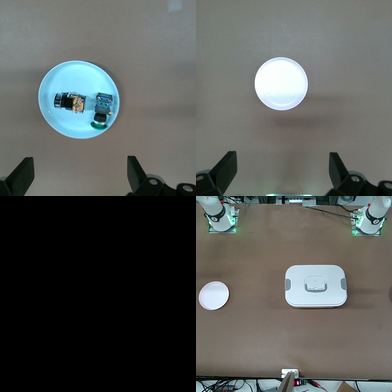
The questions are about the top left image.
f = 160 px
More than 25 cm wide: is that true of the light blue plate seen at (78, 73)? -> no
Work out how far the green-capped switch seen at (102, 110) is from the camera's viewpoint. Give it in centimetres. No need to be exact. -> The depth is 34 cm.
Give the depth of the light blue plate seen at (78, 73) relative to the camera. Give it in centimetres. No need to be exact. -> About 35 cm from the camera.
